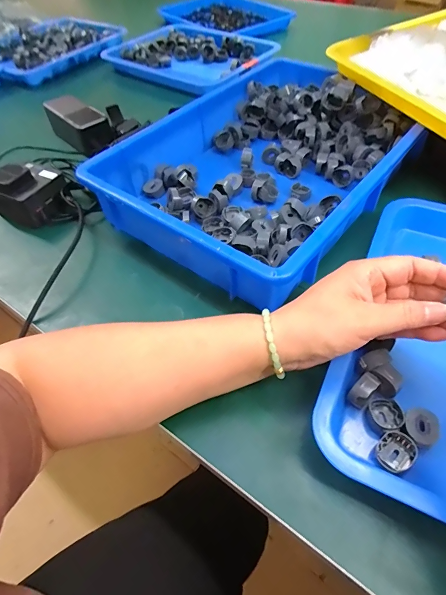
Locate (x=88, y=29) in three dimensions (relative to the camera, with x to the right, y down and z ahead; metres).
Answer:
(-0.336, -0.672, 0.900)

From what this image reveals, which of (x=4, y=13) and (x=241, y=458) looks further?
(x=4, y=13)

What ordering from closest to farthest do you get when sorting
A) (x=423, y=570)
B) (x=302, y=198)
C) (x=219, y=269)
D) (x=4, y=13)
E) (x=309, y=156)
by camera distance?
(x=423, y=570)
(x=219, y=269)
(x=302, y=198)
(x=309, y=156)
(x=4, y=13)

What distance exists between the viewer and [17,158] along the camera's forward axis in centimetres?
49.9

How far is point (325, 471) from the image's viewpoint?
27.7 centimetres

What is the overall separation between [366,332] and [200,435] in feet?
0.508

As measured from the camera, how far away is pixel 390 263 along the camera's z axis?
0.893ft

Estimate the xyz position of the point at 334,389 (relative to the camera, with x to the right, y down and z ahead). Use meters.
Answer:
(0.089, 0.074, 0.288)

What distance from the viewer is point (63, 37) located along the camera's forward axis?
868 millimetres

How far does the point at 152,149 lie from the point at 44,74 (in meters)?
0.471

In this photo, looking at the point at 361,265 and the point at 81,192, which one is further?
the point at 81,192

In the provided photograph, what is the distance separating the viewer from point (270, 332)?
0.881ft

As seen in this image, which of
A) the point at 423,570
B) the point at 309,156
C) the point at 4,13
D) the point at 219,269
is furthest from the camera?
the point at 4,13

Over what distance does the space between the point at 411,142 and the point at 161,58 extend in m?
0.646

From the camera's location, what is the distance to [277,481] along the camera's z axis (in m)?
0.278

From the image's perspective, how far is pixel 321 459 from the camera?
0.283m

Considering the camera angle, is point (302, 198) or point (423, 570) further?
point (302, 198)

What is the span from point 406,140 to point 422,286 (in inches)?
9.63

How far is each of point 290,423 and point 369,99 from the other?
0.474 metres

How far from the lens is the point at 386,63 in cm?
50.6

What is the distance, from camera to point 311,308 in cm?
26.3

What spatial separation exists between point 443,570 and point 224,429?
17.3 cm

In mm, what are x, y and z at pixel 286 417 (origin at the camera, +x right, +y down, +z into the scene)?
(54, 102, 306)
